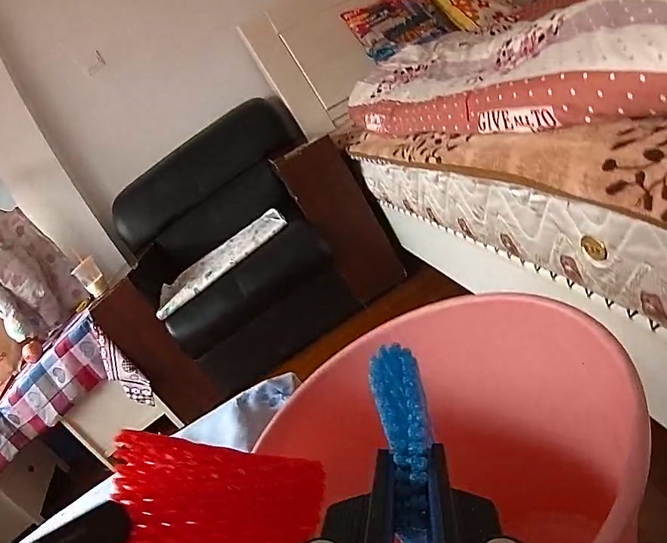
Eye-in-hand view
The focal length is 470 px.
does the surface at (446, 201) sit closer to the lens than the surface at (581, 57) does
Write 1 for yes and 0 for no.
0
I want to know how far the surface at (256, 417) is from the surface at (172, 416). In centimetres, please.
Best guess: 132.1 centimetres.
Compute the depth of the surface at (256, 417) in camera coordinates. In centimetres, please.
I'd say 36.0 centimetres.
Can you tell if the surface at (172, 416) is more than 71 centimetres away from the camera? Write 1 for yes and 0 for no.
1
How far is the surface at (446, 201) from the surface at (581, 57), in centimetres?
It's about 45.3 centimetres.
